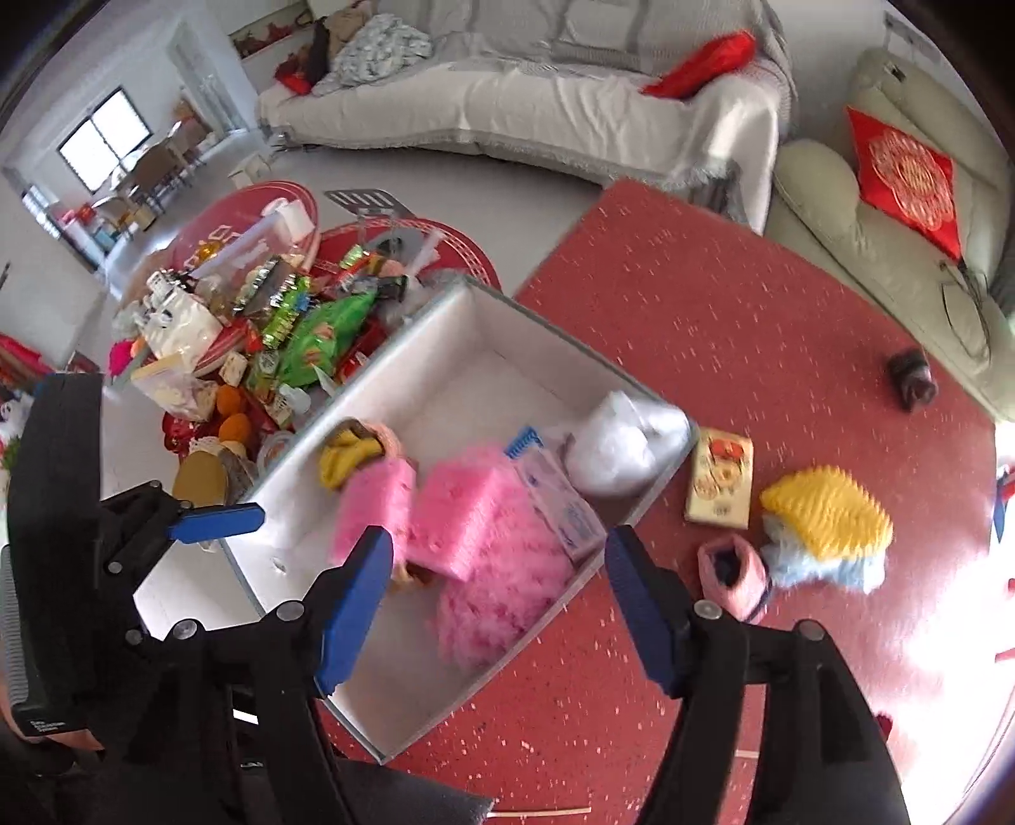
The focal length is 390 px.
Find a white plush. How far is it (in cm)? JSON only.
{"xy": [615, 451], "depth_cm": 21.3}
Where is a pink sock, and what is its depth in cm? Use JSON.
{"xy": [732, 575], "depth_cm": 21.7}
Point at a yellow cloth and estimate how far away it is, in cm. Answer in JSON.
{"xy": [346, 457], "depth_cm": 25.5}
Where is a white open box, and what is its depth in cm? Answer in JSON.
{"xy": [482, 324], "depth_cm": 33.5}
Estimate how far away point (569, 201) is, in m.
1.15
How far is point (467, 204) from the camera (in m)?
1.24
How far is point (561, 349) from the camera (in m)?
0.27
